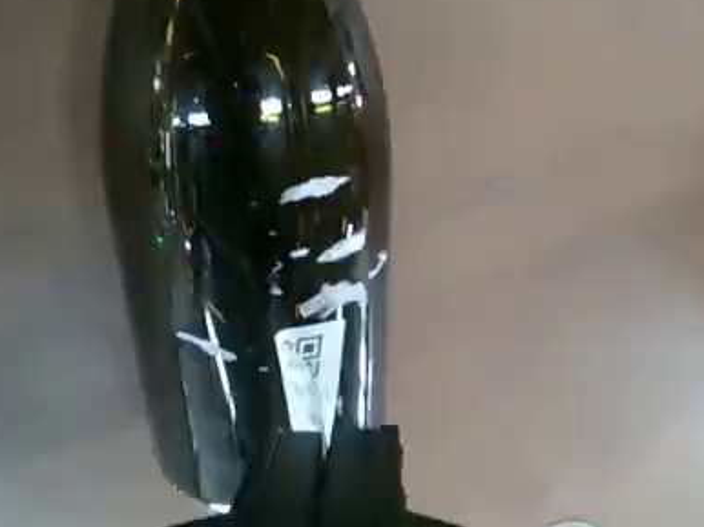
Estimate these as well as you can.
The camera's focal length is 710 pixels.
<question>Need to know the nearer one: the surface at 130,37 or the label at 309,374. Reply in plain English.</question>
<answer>Looking at the surface at 130,37 and the label at 309,374, the camera sits closer to the surface at 130,37.</answer>
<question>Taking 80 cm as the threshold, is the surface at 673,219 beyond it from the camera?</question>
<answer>Nope</answer>
